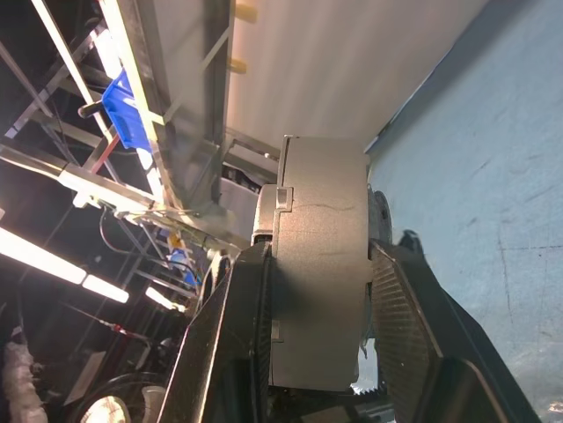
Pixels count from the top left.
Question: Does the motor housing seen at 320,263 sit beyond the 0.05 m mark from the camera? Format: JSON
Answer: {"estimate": true}

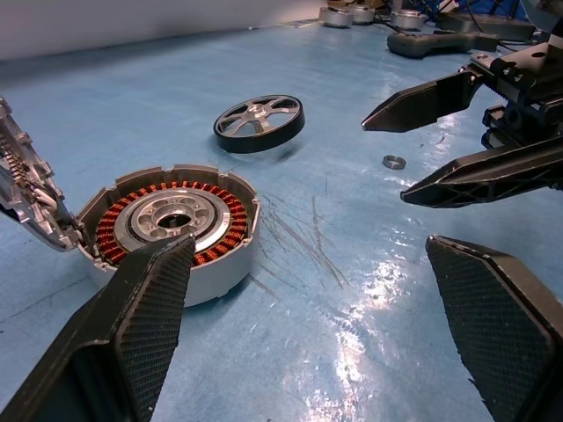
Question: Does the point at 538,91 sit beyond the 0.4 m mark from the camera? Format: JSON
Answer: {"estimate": false}

